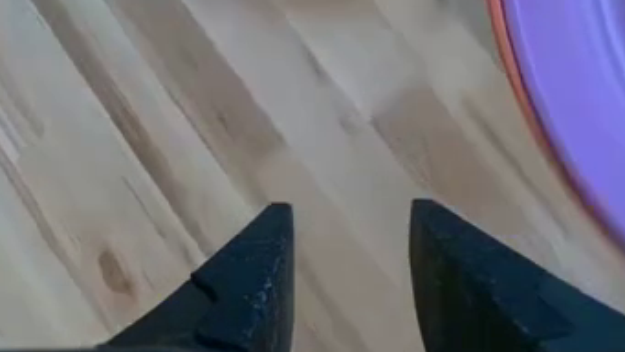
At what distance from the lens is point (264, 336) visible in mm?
68

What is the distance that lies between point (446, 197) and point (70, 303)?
0.872 ft

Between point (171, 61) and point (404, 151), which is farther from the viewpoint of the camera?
point (171, 61)

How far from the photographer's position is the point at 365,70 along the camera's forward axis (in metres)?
0.32

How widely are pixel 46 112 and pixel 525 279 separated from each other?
1.274 ft

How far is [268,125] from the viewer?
344mm

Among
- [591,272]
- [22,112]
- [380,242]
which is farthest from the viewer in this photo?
[22,112]

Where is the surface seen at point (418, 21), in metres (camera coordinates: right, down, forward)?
(0.056, -0.082, 0.308)

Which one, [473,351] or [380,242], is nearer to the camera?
[473,351]

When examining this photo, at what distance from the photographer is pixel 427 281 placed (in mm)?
97

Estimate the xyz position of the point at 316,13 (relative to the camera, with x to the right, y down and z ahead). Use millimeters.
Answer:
(2, -91, 326)

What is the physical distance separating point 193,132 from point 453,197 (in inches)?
6.24

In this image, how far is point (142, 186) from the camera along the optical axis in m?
0.38

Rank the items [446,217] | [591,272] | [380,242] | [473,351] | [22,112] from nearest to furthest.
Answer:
[473,351]
[446,217]
[591,272]
[380,242]
[22,112]

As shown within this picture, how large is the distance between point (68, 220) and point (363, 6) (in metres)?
0.24

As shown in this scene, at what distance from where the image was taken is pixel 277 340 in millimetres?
80

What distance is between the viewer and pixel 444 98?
1.014ft

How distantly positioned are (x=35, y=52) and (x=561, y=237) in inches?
13.66

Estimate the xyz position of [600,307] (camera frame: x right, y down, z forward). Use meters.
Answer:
(0.033, 0.015, 0.070)

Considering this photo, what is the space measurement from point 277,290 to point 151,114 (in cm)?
31.5

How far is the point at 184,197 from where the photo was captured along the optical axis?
369 mm

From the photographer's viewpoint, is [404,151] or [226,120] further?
[226,120]

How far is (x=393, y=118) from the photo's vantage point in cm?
31.9
